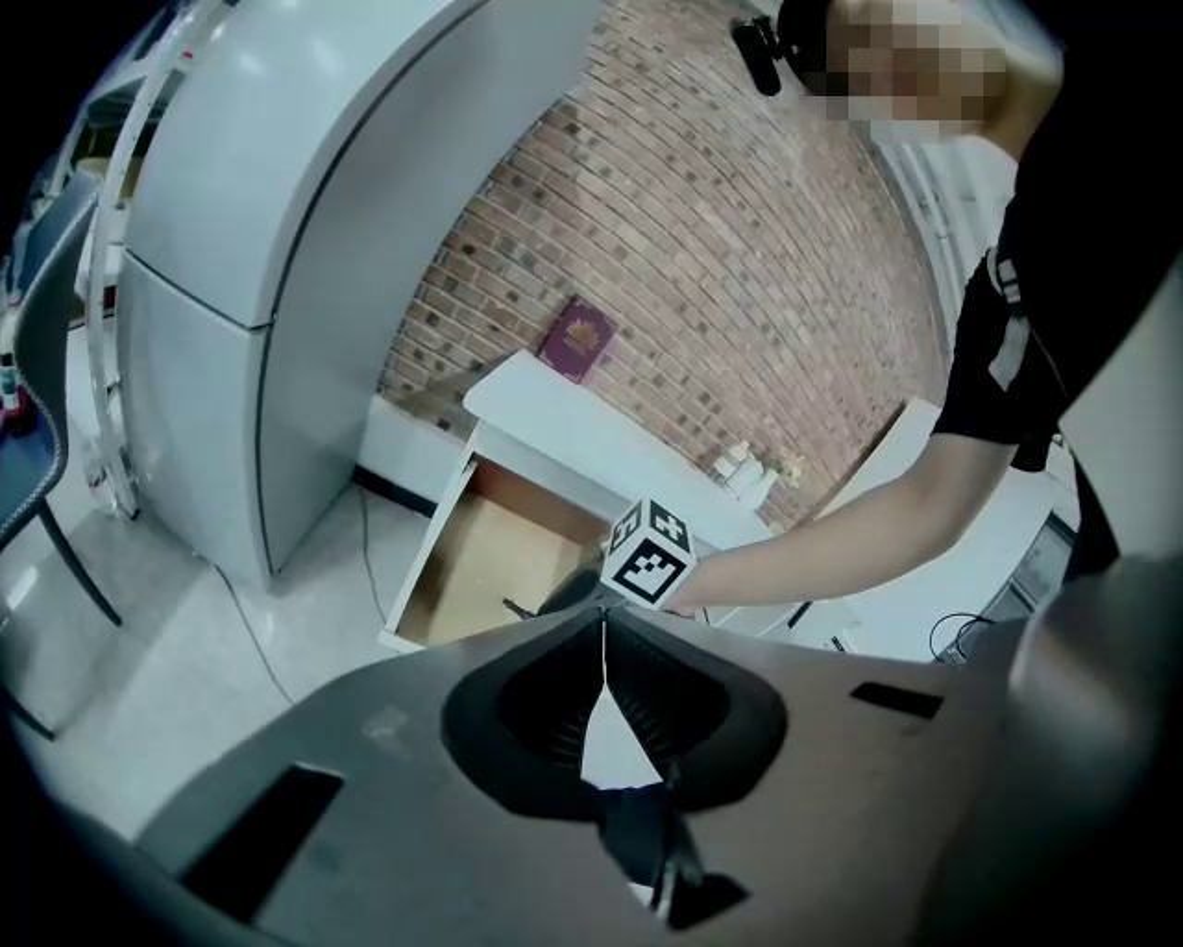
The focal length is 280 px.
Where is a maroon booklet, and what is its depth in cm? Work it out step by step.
Pixel: (581, 333)
Opposite edges: (555, 325), (598, 355)
Apparent size = sqrt((598 - 555)^2 + (355 - 325)^2) = 52 px
Actual size ≈ 15.2 cm
Depth = focal length * actual size / apparent size = 280 * 15.2 / 52 = 81.8 cm
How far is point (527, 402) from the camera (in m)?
0.43
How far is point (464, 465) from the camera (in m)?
0.40
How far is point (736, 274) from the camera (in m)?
0.76
